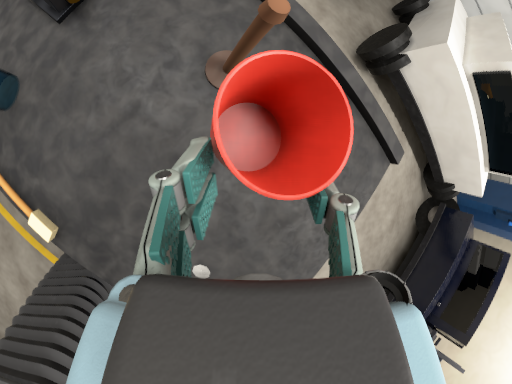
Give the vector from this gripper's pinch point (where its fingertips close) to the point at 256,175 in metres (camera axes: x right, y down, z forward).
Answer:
(-0.001, -0.004, 0.016)

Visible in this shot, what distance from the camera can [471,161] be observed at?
129.5 centimetres

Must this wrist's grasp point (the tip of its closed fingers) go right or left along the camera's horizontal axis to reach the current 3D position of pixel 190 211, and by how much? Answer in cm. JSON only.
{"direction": "left", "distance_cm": 3.7}

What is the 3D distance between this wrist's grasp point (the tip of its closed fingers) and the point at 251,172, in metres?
0.031

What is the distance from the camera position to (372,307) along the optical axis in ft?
0.062

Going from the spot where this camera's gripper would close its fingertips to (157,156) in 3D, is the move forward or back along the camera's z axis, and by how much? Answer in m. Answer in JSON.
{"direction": "forward", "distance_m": 0.209}

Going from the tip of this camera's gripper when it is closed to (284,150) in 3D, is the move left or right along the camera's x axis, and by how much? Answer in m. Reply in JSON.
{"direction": "right", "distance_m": 0.021}

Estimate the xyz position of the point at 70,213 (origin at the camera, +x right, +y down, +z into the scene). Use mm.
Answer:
(-341, 40, 297)

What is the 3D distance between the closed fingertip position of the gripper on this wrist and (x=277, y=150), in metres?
0.050

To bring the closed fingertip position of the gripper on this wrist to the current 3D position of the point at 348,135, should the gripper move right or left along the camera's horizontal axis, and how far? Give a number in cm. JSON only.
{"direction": "right", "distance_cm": 4.5}

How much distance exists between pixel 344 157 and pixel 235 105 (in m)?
0.096

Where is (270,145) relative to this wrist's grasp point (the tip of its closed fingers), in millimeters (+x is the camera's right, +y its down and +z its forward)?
(11, -30, 37)

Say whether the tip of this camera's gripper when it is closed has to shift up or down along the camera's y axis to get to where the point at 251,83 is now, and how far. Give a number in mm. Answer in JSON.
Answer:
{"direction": "up", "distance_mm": 56}

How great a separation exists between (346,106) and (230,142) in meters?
0.092

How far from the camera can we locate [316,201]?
11.0 centimetres

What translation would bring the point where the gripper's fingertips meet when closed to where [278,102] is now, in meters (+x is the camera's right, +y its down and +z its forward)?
(0.015, -0.056, 0.011)

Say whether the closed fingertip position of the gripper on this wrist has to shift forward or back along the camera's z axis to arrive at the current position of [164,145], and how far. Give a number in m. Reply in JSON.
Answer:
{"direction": "forward", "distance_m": 0.209}

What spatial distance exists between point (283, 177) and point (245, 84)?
0.195 ft

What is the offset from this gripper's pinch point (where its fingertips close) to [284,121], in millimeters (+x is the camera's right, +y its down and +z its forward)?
(21, -46, 26)

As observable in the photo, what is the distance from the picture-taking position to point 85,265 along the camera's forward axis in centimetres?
32.1
